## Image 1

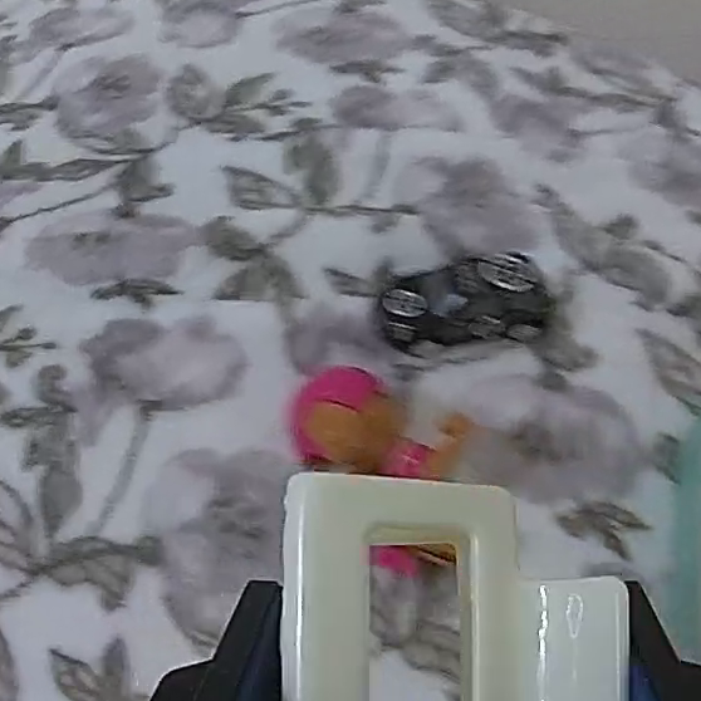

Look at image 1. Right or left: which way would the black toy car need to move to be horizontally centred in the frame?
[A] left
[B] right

A

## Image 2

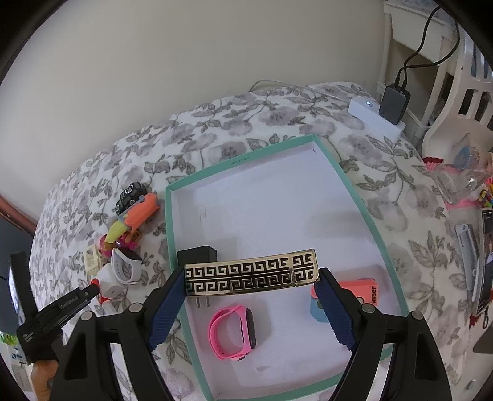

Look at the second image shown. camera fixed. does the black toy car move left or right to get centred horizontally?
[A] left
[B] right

B

